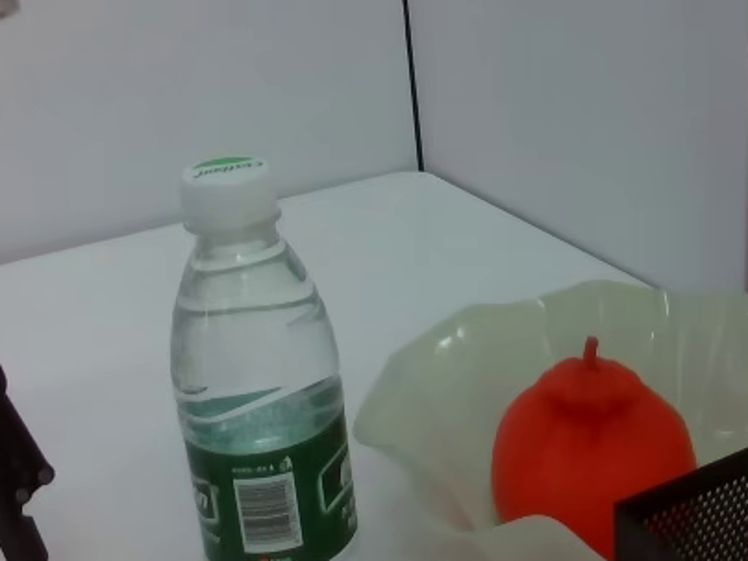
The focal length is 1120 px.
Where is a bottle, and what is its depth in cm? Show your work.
Location: (256, 384)
Edge pixels: (178, 405), (339, 385)
Span in the image = √((339 − 178)² + (405 − 385)²) = 162 px
True span ≈ 5.7 cm
Distance = focal length × true span / span in the image = 1120 × 5.7 / 162 = 39.4 cm
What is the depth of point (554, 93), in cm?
74.4
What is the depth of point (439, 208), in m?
0.853
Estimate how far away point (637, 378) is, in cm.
45.0
